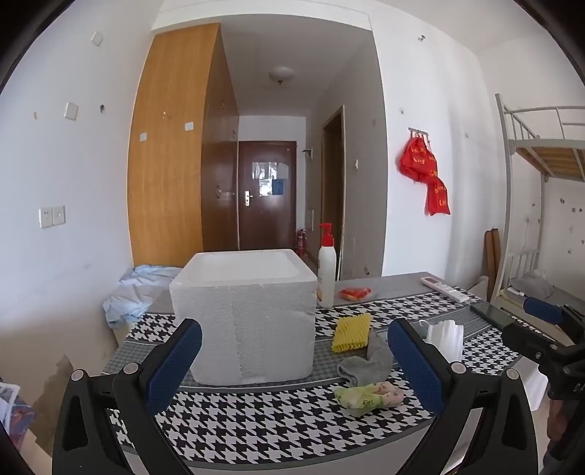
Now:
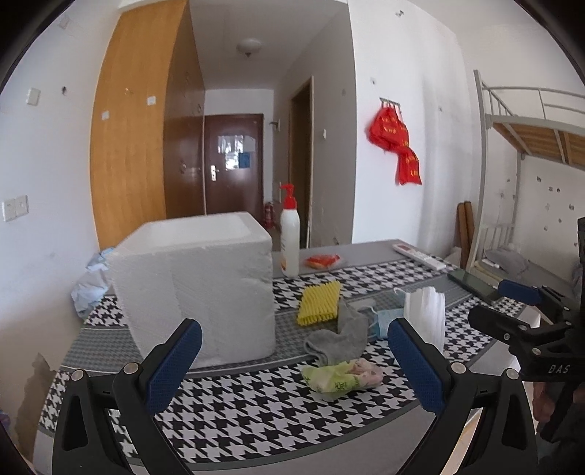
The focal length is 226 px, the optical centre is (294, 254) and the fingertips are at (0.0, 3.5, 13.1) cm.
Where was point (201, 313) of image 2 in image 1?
[253, 338]
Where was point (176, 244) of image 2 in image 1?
[233, 280]
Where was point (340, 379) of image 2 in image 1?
[368, 398]
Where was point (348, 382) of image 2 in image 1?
[374, 400]
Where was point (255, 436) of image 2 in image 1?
[290, 443]
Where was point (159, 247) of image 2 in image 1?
[221, 281]
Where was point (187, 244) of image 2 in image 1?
[246, 280]
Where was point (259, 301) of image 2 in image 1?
[303, 331]
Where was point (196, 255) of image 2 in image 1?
[254, 291]
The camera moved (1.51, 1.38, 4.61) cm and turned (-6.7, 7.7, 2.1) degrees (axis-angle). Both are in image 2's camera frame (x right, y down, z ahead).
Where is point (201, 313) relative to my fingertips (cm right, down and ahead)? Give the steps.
Same point in image 1: (253, 338)
Lens distortion: too large to triangulate
Estimated depth ≈ 21.6 cm
Right of the camera ≈ -9.7 cm
Down from the camera ≈ 6.2 cm
From the fingertips = (right, down, depth) - fingertips = (-9.7, 6.2, 21.6) - (0.0, 3.5, 13.1) = (-9.7, 2.7, 8.5) cm
Between the fingers? no
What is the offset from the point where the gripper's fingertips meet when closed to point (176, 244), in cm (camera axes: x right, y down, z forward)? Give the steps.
Same point in image 1: (233, 280)
Lens distortion: too large to triangulate
Estimated depth ≈ 19.5 cm
Right of the camera ≈ -11.2 cm
Down from the camera ≈ -0.9 cm
From the fingertips = (right, down, depth) - fingertips = (-11.2, -0.9, 19.5) - (0.0, 3.5, 13.1) = (-11.2, -4.4, 6.4) cm
Between the fingers? no
